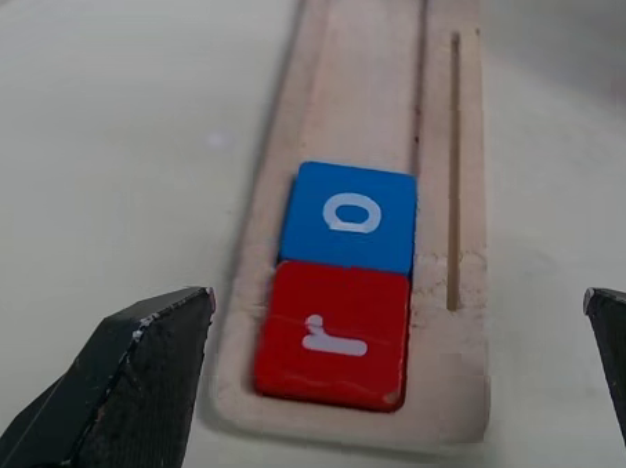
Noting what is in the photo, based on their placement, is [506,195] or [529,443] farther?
[506,195]

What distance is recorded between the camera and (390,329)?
116 millimetres

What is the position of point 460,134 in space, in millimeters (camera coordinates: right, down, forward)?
(43, -29, 156)

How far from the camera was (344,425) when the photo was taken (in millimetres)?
108

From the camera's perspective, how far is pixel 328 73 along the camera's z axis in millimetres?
168

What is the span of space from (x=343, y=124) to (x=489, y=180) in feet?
0.143

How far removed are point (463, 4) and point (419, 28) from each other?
0.067 ft

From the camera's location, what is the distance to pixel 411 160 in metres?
0.151

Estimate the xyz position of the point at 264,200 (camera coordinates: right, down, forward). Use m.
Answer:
(-0.012, -0.008, 0.136)

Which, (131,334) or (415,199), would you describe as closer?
(131,334)

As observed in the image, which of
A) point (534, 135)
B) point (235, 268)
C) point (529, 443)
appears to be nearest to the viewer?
point (529, 443)

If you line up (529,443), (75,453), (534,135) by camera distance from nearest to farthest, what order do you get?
(75,453) < (529,443) < (534,135)

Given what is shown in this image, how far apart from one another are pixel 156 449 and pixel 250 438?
3.4 centimetres

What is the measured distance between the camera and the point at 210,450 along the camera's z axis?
0.341 ft

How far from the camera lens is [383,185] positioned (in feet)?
0.460

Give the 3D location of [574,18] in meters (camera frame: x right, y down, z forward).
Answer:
(0.093, -0.077, 0.192)

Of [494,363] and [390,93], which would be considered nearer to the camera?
[494,363]

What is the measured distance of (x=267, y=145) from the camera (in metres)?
0.149

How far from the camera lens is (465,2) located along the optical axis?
7.52 inches

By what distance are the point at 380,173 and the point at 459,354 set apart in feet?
0.170

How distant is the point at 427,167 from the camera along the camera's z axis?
148 millimetres

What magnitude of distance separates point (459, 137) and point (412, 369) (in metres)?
0.073

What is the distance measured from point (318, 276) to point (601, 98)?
0.112m
